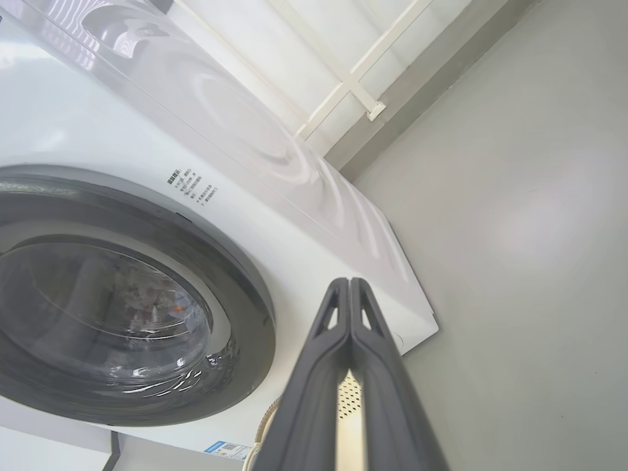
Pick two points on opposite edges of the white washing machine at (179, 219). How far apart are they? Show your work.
Physical span ≈ 83.2 cm
Opposite edges: (179, 30), (179, 445)
Span in pixels = 445 − 30 = 415 px
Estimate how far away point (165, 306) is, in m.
0.591
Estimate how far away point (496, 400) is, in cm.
47.2
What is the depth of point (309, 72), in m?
1.157
